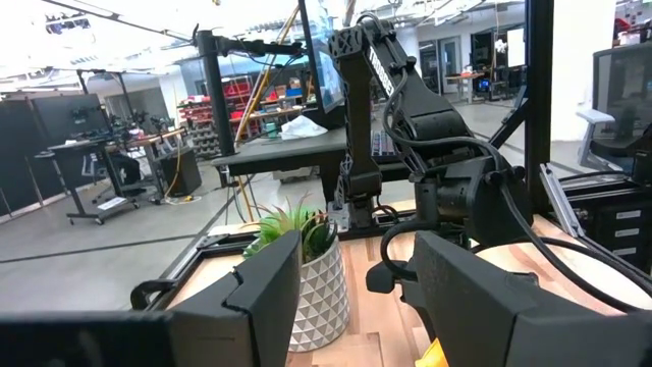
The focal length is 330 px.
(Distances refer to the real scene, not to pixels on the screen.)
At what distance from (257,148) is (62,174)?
12.795ft

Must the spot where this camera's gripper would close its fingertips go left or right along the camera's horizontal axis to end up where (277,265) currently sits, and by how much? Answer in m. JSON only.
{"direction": "left", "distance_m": 0.022}

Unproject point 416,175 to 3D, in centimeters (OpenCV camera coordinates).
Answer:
(9.3, -1.2, 35.4)

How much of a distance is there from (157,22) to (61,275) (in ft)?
10.311

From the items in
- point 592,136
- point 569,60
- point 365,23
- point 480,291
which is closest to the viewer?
point 480,291

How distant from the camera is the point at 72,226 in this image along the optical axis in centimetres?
387.3

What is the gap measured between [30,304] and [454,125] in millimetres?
3184

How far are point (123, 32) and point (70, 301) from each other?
3616 millimetres

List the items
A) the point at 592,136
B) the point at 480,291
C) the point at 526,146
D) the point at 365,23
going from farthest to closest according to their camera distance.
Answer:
the point at 592,136
the point at 526,146
the point at 365,23
the point at 480,291

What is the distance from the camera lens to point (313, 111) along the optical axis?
1.225 metres

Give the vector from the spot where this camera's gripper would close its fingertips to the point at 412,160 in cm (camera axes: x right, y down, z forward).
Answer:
(7.8, -4.7, 24.0)

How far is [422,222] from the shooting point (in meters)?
0.372

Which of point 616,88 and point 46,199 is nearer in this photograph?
point 616,88

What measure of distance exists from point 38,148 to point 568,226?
16.697 ft

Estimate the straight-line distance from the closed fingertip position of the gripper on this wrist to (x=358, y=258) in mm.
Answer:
530

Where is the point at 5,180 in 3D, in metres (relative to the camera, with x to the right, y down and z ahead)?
(-3.615, -0.067, 3.652)

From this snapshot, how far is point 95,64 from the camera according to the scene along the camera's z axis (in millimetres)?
4377

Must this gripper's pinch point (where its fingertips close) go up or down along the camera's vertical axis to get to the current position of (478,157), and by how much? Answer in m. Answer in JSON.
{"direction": "up", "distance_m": 0.046}

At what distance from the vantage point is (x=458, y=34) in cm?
461.9

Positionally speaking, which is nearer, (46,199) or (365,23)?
(365,23)

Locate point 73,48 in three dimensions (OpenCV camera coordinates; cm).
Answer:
(-331.8, -179.9, 424.1)

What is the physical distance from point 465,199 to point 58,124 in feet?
15.993

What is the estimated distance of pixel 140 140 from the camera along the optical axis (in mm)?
3991

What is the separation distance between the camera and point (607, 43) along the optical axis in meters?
3.095

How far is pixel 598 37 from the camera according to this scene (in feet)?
10.166

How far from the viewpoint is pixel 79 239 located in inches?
136.42

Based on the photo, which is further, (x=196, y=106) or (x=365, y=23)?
(x=196, y=106)
